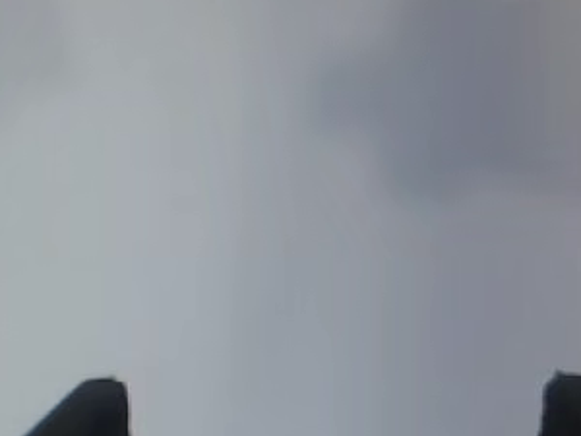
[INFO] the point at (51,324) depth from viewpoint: 27.1 cm
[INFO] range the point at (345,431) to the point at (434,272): 5.4 cm
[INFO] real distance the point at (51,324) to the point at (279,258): 6.7 cm
